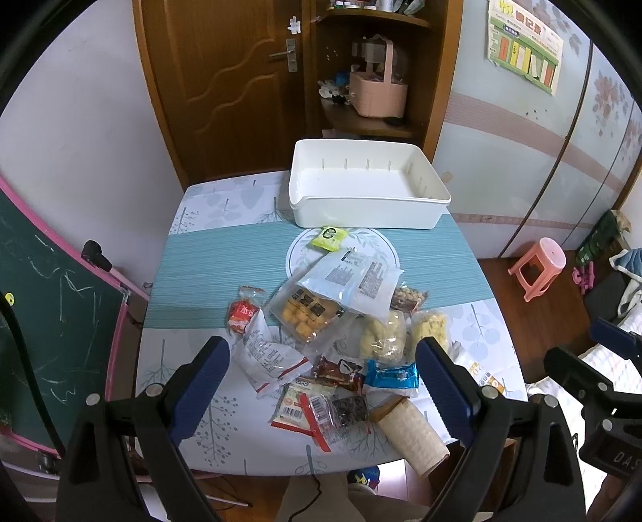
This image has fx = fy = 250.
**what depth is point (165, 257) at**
approx. 45.3 cm

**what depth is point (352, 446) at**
approx. 26.7 cm

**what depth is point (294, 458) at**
approx. 25.7 cm

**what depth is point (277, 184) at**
approx. 57.8 cm

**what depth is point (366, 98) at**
approx. 69.1 cm

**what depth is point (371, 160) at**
approx. 58.9 cm

